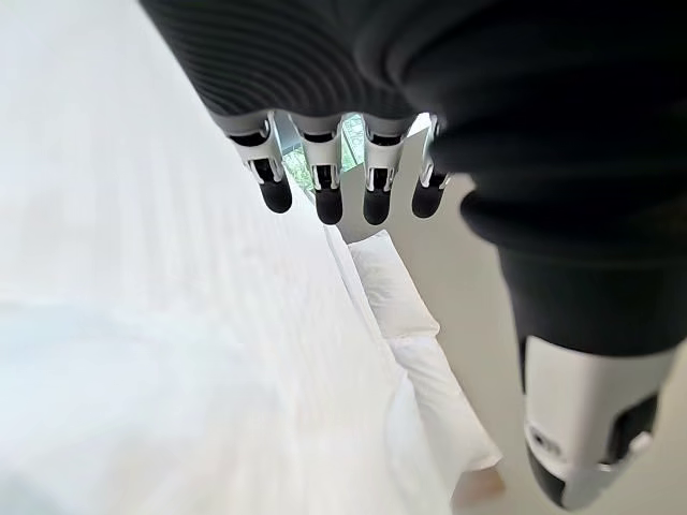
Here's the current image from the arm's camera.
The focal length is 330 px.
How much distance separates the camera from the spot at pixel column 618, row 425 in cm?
6.8cm

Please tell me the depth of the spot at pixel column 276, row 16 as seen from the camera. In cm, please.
6.0cm

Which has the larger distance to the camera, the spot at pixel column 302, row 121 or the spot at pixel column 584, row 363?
The spot at pixel column 302, row 121

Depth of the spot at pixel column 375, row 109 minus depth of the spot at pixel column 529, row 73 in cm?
3.2cm

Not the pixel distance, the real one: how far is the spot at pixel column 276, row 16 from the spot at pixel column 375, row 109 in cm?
2.8cm

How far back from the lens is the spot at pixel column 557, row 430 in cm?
7.5cm

